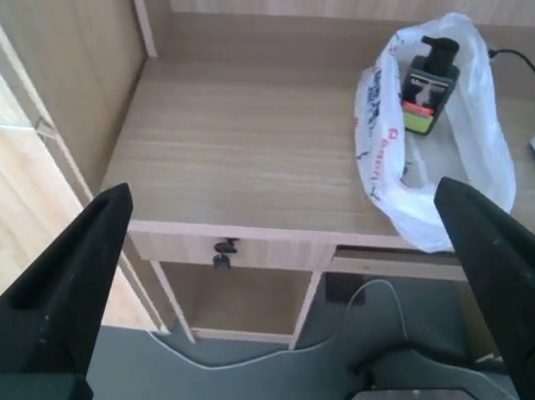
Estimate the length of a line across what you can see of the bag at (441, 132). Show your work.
Actual size ≈ 16.8 cm
Edge pixels: (357, 152), (497, 120)
Apparent size = √((497 − 357)² + (152 − 120)²) = 144 px
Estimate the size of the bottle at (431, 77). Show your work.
Actual size ≈ 12.9 cm
Edge pixels: (408, 130), (448, 39)
Apparent size = √((448 − 408)² + (130 − 39)²) = 99 px
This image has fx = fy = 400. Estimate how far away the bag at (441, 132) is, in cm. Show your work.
Depth = focal length × actual size ÷ apparent size = 400 × 16.8 ÷ 144 = 46.7 cm
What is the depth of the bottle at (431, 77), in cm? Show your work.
Depth = focal length × actual size ÷ apparent size = 400 × 12.9 ÷ 99 = 52.1 cm
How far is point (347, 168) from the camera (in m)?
0.54
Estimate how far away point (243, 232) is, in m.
0.49
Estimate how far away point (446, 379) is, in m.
1.05
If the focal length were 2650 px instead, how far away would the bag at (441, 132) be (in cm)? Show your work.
Depth = focal length × actual size ÷ apparent size = 2650 × 16.8 ÷ 144 = 309.2 cm
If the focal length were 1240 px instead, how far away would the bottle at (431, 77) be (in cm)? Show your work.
Depth = focal length × actual size ÷ apparent size = 1240 × 12.9 ÷ 99 = 161.6 cm
